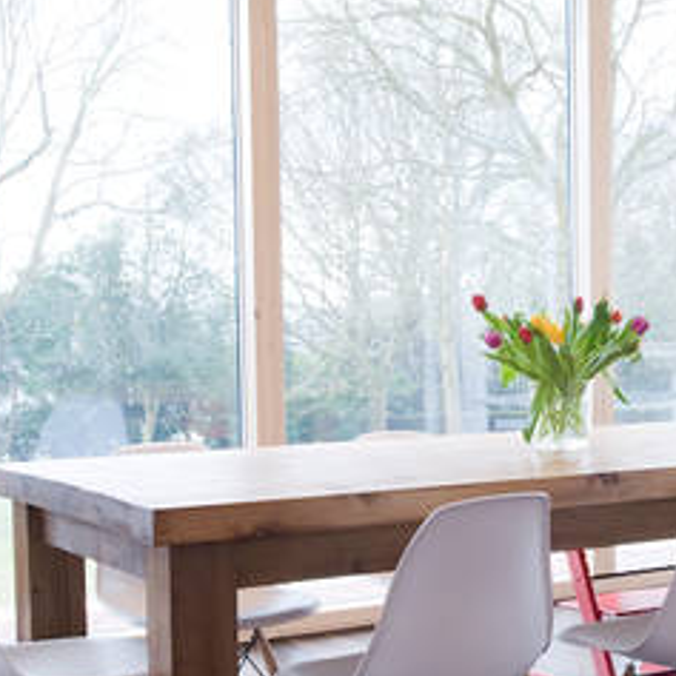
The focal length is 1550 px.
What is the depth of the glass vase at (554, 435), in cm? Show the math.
Edges: (557, 394), (557, 459)
Physical size ≈ 15.5 cm
Apparent size = 459 - 394 = 65 px
Depth = focal length × physical size / apparent size = 1550 × 15.5 / 65 = 369.6 cm
